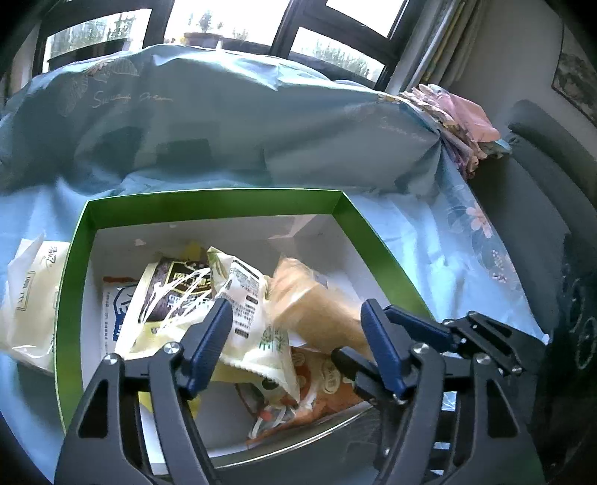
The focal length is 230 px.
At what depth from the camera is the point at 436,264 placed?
32.6 cm

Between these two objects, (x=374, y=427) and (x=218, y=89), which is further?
(x=218, y=89)

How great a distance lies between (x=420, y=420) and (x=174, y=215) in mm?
216

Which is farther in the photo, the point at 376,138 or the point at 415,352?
the point at 376,138

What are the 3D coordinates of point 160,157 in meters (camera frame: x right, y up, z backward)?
(-0.216, 0.134, -0.290)

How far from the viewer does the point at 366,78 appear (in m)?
1.04

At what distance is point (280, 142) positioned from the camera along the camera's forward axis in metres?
0.37

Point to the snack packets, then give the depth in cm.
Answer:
[246,295], 13.0 cm

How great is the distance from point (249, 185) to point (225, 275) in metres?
0.21

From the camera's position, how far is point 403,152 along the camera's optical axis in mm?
480

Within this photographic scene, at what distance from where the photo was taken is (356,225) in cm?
23.5

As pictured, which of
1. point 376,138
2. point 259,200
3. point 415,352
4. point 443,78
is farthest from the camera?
point 443,78

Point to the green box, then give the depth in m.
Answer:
(209,207), 0.196 m

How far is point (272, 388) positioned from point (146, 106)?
0.40 m

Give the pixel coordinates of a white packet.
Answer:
(32, 299)

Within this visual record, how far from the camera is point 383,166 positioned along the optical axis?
0.46 meters

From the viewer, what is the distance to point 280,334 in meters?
0.12

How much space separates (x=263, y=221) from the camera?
23.6 cm

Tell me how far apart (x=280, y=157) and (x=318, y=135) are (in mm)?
88

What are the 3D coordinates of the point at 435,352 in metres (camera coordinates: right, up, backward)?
(0.051, -0.040, -0.067)
